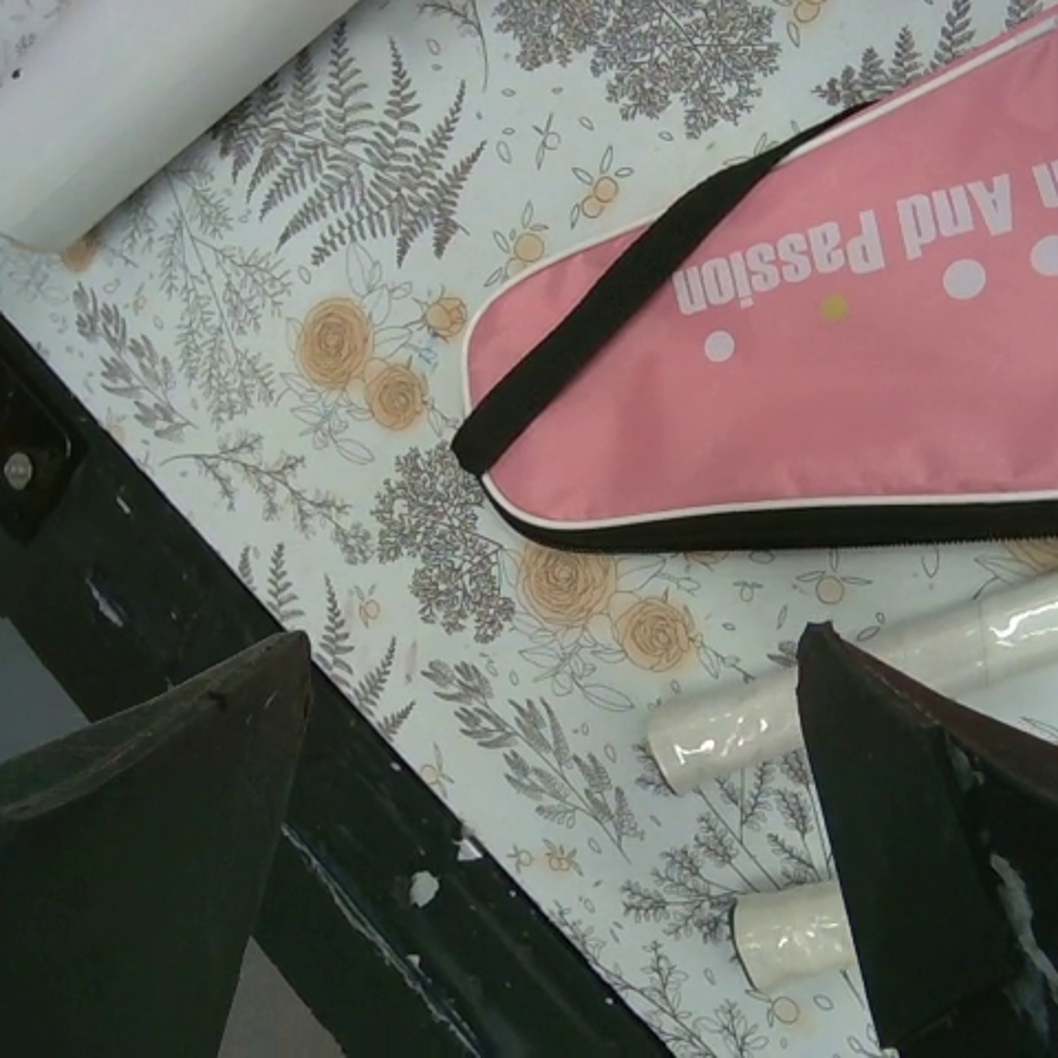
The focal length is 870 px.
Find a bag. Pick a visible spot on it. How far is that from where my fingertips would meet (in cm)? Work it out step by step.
Where the fingertips would meet: pixel (552, 650), depth ≈ 14.9 cm
Bag: pixel (964, 314), depth ≈ 26.0 cm
Forward = object depth - fingertip depth = 26.0 - 14.9 = 11.1 cm
Right of the fingertips ≈ 12.3 cm
Down from the fingertips ≈ -8.7 cm
Straight-line distance = √(forward² + right² + down²) = √(11.1² + 12.3² + (-8.7)²) = 18.7 cm
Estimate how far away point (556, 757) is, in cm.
33.5
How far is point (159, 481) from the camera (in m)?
0.42
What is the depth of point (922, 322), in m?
0.26
